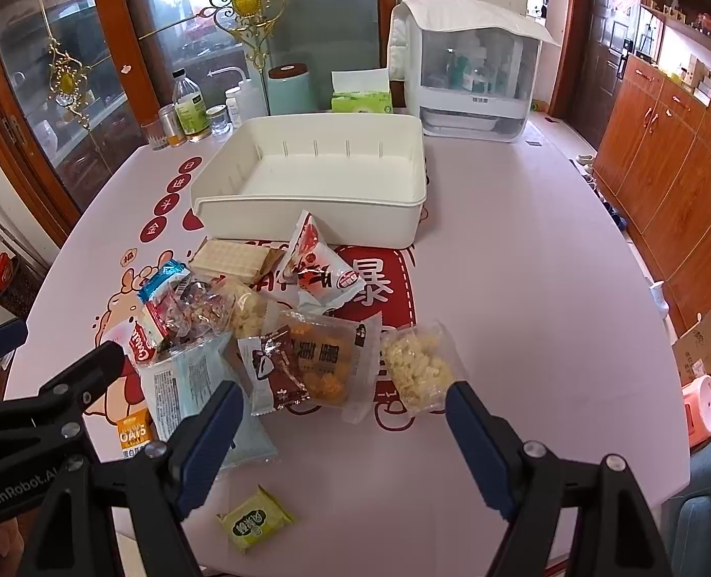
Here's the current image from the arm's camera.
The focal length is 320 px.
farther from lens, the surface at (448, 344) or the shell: no shell in this image
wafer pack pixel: (233, 258)
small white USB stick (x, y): not found
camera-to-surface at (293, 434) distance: 10.7 in
